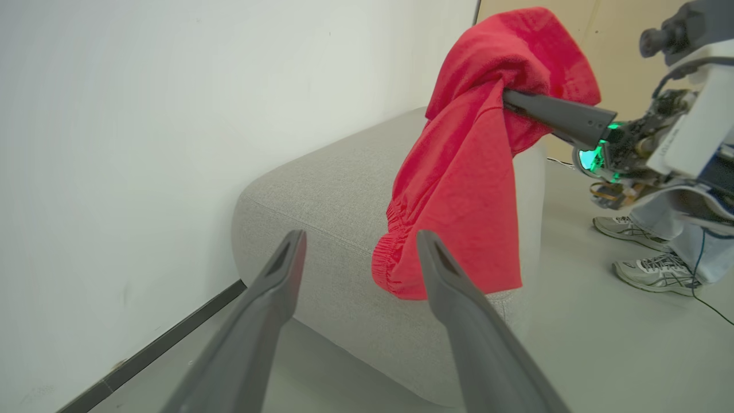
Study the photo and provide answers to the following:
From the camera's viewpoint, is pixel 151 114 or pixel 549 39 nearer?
pixel 549 39

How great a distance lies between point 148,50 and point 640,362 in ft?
3.67

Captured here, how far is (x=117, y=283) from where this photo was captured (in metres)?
0.44

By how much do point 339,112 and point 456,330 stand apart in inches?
29.27

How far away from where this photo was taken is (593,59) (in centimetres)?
132.1

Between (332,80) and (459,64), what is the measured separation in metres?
0.54

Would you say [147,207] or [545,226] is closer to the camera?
[147,207]

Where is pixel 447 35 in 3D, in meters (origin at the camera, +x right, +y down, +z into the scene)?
(0.343, -0.694, 1.173)

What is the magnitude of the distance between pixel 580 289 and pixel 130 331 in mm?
1093

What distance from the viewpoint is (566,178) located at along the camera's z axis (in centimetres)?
148.7

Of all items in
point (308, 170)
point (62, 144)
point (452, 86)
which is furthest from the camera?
point (308, 170)

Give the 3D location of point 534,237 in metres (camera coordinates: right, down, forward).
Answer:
(0.295, 0.069, 0.487)

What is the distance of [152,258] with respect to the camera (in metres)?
0.47

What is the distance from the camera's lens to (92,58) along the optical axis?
1.035 feet

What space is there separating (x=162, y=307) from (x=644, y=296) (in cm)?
124.3

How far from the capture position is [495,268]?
188 millimetres

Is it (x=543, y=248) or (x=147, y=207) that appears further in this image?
(x=543, y=248)

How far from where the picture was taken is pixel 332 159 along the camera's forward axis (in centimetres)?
59.8

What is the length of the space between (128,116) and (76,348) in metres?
0.38

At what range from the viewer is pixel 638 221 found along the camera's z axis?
3.213 ft

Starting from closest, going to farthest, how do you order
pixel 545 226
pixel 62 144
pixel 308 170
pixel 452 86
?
pixel 452 86, pixel 62 144, pixel 308 170, pixel 545 226

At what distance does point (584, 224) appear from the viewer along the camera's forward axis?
1100 millimetres

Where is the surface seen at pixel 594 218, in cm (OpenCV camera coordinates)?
(95.3, 8.2, 114.4)
